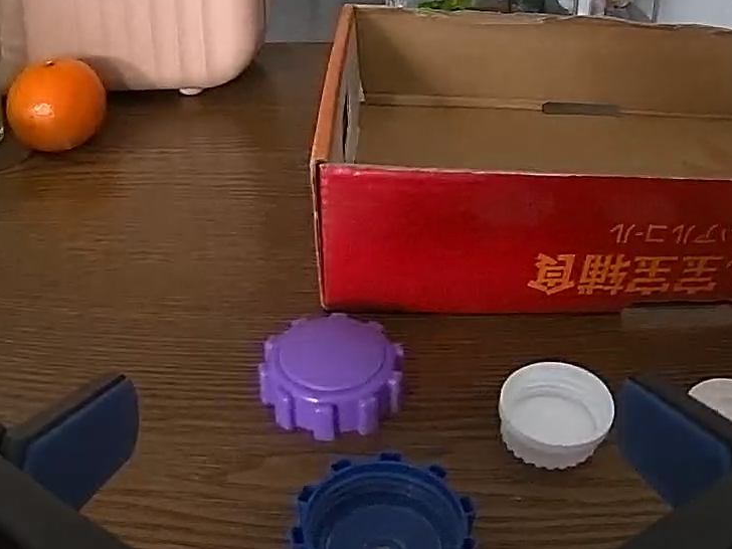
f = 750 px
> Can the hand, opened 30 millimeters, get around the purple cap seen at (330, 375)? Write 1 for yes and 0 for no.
0
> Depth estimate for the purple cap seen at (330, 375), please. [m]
The purple cap seen at (330, 375) sits about 0.262 meters away.
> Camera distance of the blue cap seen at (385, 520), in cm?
Estimated at 21.6 centimeters.
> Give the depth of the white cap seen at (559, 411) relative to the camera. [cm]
I'd say 25.0 centimeters.
